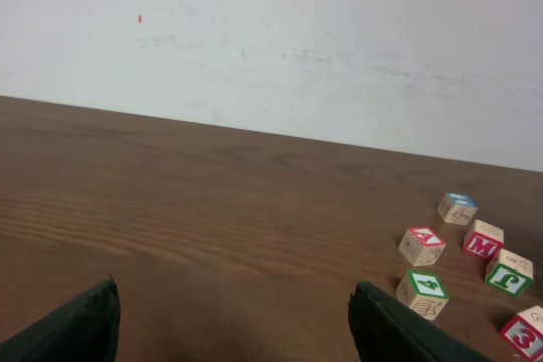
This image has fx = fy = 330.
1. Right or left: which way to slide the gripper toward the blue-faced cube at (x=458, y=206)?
Right.
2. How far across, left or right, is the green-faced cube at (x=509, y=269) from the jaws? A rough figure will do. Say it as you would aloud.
Right by twenty-eight centimetres.
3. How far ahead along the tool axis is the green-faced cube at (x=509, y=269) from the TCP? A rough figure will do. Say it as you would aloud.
Nineteen centimetres.
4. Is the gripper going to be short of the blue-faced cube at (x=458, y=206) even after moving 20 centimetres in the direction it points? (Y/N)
Y.
